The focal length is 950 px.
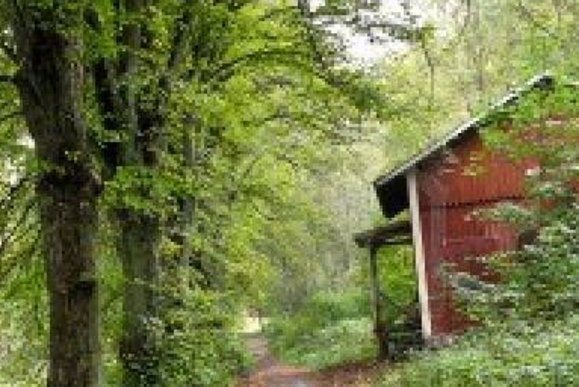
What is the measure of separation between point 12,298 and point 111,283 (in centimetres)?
400

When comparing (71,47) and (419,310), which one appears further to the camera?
(419,310)

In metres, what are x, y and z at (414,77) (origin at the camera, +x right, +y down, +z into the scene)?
(3.72, -3.40, 28.12)

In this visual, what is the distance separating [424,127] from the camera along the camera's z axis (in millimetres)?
22045

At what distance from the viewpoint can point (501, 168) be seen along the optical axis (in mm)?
23841

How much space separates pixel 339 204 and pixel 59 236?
40633 mm

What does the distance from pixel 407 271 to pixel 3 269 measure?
734 inches

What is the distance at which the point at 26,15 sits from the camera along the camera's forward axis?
35.8 feet

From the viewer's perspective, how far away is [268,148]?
95.3 ft

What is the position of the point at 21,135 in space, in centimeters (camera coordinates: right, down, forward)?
(-486, -104, 1766)

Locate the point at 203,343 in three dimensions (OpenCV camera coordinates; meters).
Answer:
(-1.75, 3.07, 19.22)

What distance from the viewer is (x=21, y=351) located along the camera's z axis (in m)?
18.2

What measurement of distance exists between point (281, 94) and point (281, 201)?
9.99 m

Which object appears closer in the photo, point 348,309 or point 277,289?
point 348,309

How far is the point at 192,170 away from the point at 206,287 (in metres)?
10.5

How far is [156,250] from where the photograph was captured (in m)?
17.6

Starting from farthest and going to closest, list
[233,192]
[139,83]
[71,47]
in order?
[233,192] > [139,83] > [71,47]

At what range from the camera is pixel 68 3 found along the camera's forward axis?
10.3 meters

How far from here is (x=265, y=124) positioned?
26.1 m

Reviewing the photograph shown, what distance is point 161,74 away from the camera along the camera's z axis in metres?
15.9

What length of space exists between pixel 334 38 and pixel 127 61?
137 inches

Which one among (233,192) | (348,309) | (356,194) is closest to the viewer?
(233,192)

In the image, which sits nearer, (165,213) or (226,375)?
(165,213)
